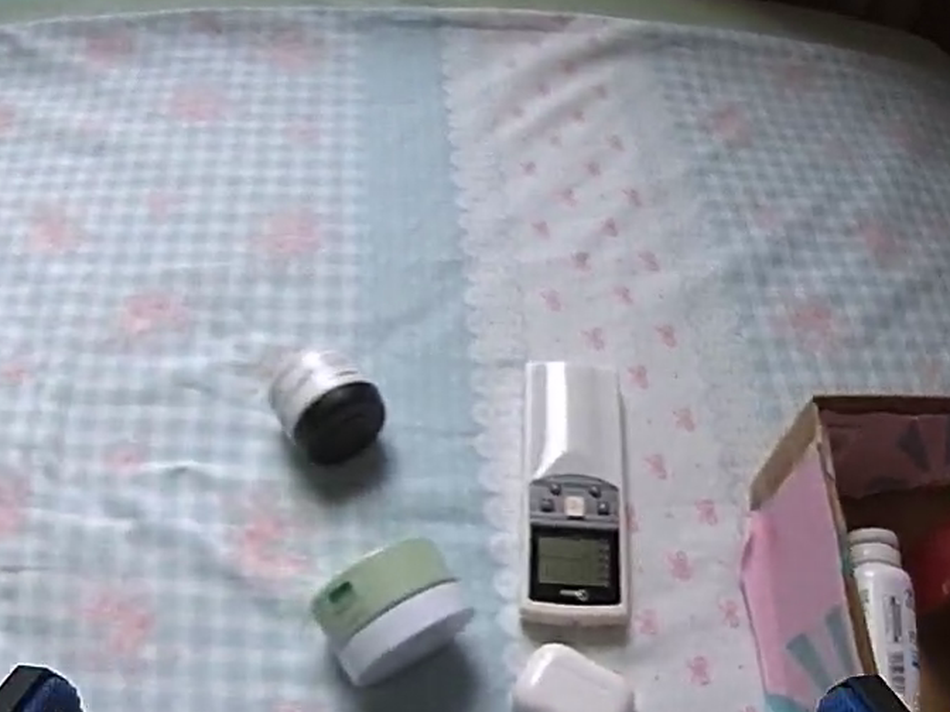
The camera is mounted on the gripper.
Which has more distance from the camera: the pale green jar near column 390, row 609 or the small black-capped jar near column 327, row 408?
the small black-capped jar
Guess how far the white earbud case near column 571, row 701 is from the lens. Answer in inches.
17 in
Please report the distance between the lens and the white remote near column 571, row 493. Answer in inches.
19 in
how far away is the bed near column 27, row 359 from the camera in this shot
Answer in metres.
0.52 m
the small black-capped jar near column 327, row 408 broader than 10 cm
no
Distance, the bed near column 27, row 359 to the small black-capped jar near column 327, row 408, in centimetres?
22 cm
